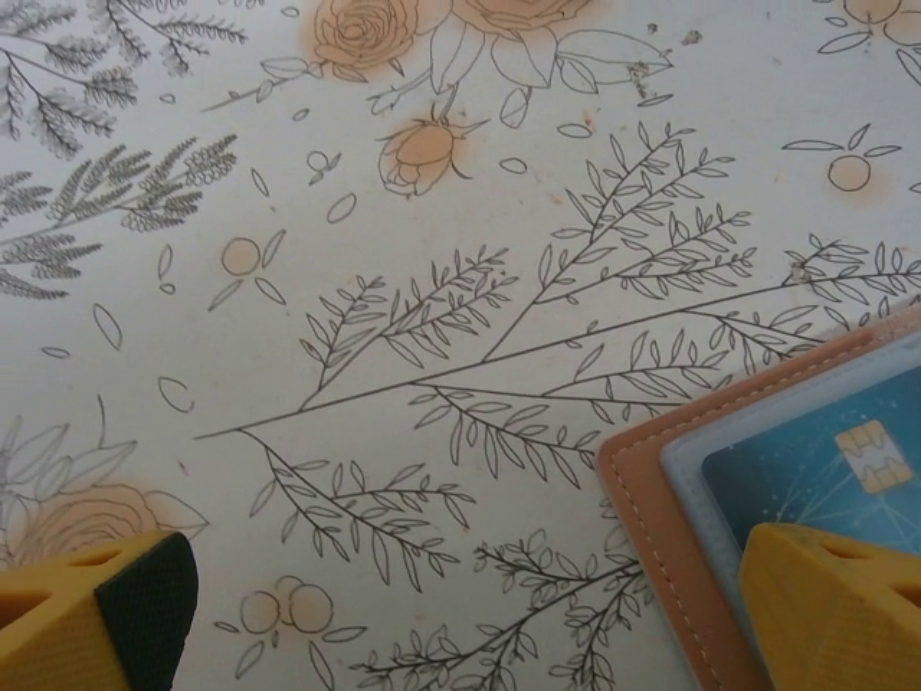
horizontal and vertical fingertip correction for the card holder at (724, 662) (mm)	46 to the right, 23 down
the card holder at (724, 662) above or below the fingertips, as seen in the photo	below
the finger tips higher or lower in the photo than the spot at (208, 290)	lower
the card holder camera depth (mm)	100
